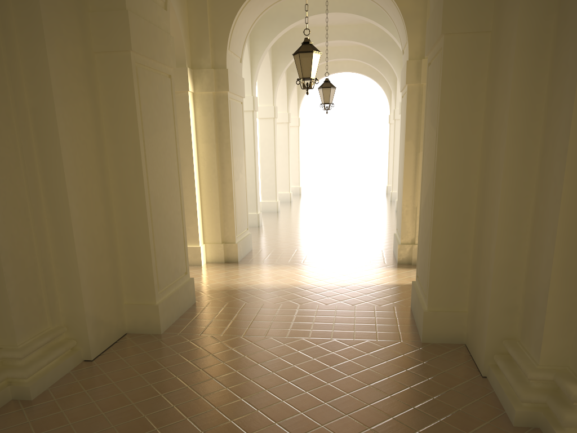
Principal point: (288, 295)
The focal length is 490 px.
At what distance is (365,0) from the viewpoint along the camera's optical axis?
548 inches

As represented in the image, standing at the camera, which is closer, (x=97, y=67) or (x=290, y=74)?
(x=97, y=67)

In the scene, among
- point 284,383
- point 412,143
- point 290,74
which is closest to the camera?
point 284,383

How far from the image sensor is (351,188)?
3078 centimetres

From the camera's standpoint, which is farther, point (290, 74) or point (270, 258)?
point (290, 74)

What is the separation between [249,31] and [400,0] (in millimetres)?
3436

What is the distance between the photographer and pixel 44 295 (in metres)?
5.59

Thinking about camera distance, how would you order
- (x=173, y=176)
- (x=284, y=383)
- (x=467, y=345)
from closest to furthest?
(x=284, y=383) → (x=467, y=345) → (x=173, y=176)

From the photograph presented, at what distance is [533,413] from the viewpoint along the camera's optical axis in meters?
4.34

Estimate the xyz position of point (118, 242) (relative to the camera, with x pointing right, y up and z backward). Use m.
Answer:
(-2.26, 0.70, -6.57)

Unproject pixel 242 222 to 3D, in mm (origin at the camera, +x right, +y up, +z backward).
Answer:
(-1089, 1693, -11560)

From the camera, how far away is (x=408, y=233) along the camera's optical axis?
34.2ft

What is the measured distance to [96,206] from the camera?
602 cm

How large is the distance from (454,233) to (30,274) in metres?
4.85

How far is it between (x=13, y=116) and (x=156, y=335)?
3.11 metres

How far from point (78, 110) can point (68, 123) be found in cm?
29

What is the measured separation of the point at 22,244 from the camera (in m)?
5.22

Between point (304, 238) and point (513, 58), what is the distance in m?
9.57

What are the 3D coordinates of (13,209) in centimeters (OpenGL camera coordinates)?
(-283, 88, -507)

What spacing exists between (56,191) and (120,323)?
1.98m

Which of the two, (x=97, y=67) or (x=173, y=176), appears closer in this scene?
(x=97, y=67)

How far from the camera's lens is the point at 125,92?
6001 millimetres

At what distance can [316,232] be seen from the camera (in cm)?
1478
